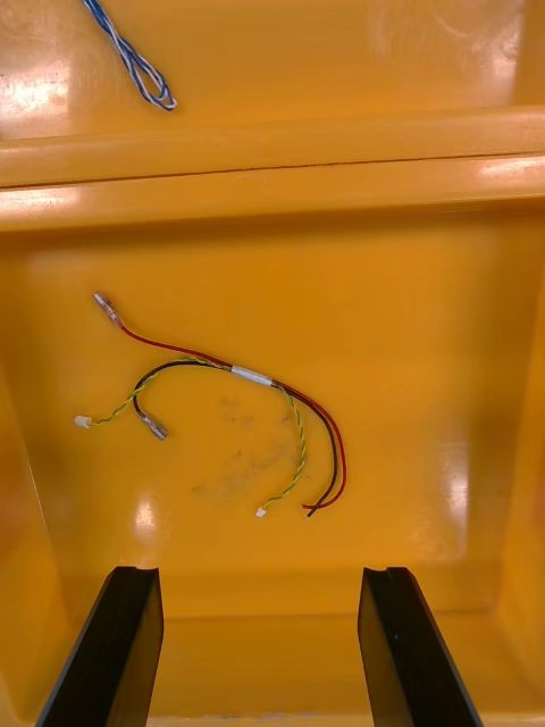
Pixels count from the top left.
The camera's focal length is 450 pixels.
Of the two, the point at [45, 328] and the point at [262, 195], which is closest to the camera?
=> point at [262, 195]
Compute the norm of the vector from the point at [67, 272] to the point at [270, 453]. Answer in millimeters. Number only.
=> 154
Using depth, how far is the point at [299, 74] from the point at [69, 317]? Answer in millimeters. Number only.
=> 169
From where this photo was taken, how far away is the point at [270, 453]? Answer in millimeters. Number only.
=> 271
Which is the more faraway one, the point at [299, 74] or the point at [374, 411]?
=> point at [374, 411]
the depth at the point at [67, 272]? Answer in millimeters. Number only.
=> 238
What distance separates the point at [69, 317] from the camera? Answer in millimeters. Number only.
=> 246
